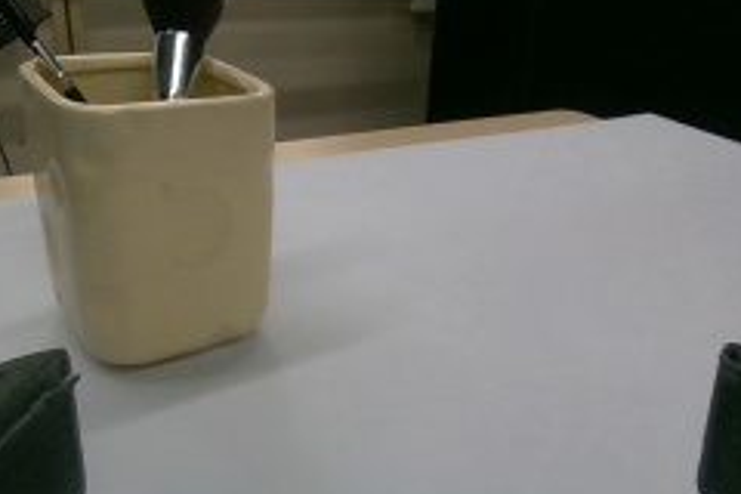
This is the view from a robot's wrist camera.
Q: For a two-finger grasp, how wide is the cream square cup? Answer in cm. No need to be exact. Answer in a sentence.
A: The span of the cream square cup from edge to edge is 9 centimeters.
Q: How far away does the round-headed makeup brush at [180, 7] sit from the point where this was shot? Answer in cm. No need to be exact. Answer in a sentence.
A: Looking through the camera, the round-headed makeup brush at [180, 7] is about 28 centimeters away.
Q: From the image, estimate how long the cream square cup really is. Answer in cm. No need to be exact. Answer in a sentence.
A: Physically, the cream square cup is about 13 centimeters in length.
Q: How far is the small comb-headed brush at [10, 7] from me, looking through this camera? Answer in cm. No need to be exact. Answer in a sentence.
A: The camera sees the small comb-headed brush at [10, 7] at a depth of 25 centimeters.
Q: Find the distance between the small comb-headed brush at [10, 7] and the round-headed makeup brush at [180, 7]. Answer in cm. No need to be exact. Answer in a sentence.
A: The distance from the small comb-headed brush at [10, 7] to the round-headed makeup brush at [180, 7] is 6 centimeters.
